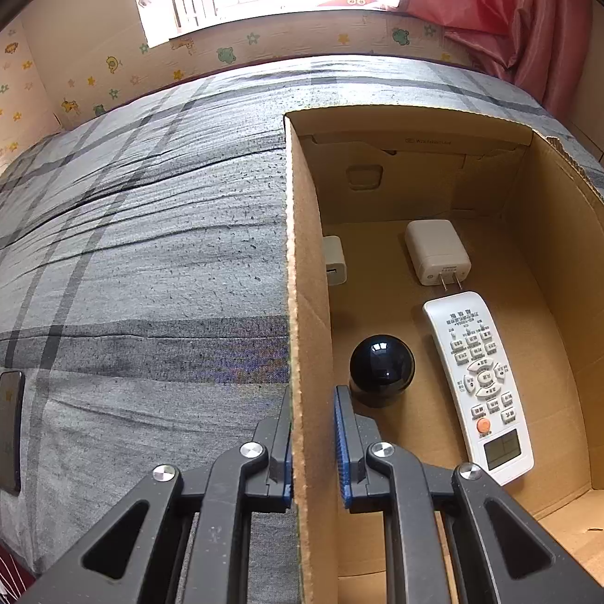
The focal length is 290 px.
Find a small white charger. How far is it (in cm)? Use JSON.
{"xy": [334, 260], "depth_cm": 20.3}
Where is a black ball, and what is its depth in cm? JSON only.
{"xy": [382, 367], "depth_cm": 15.0}
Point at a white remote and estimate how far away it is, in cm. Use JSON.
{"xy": [479, 386], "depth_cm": 15.5}
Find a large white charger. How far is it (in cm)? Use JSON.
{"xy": [437, 251], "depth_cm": 19.8}
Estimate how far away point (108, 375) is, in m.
0.198
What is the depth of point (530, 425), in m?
0.155
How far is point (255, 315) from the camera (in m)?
0.215
